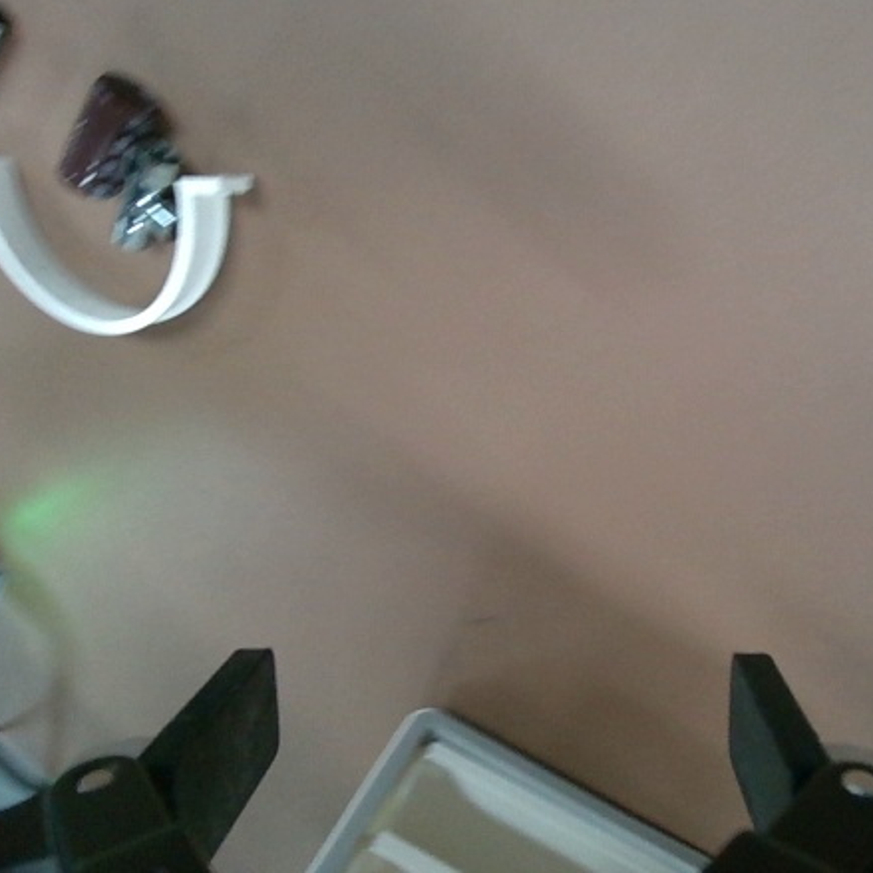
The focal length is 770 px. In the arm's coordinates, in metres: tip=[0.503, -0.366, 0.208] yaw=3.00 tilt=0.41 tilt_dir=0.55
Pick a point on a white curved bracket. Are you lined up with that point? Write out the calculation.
White curved bracket: at (86, 311)
Where the gripper would land: (676, 386)
Gap right in the image ≈ -0.343 m
Gap up in the image ≈ 0.020 m
Image right, in the arm's axes = (cos(yaw), sin(yaw)) = (cos(3.00), sin(3.00)) = (-0.990, 0.141)
Image up, in the arm's axes = (-sin(yaw), cos(yaw)) = (-0.141, -0.990)
Move = gap right × image right + gap up × image up = -0.343 × (-0.990, 0.141) + 0.020 × (-0.141, -0.990) = (0.337, -0.068) m
New position = tip + move = (0.503, -0.366) + (0.337, -0.068) = (0.840, -0.434) m
Distance to move = √(0.337² + (-0.068)²) = 0.344 m
Lined up (within 0.02 m)? 0.344 ≥ 0.02, so no
